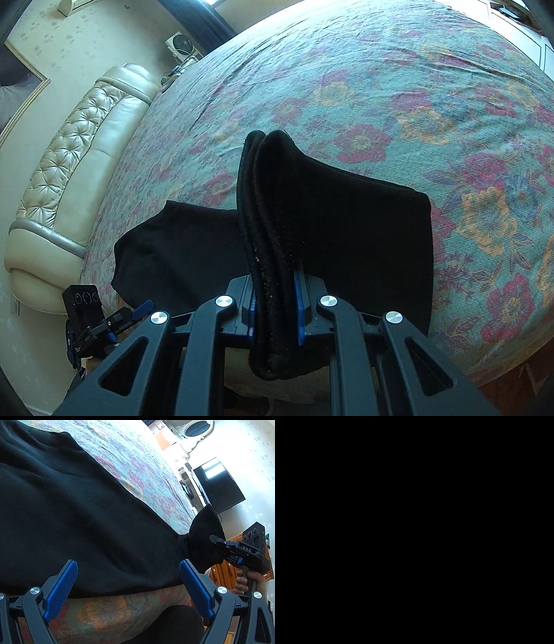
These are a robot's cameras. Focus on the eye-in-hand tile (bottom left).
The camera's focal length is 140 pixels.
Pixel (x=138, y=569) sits 21.0 centimeters from the camera.
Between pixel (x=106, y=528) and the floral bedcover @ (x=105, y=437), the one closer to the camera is pixel (x=106, y=528).
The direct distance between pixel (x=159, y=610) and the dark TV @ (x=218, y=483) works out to 192.4 centimeters.
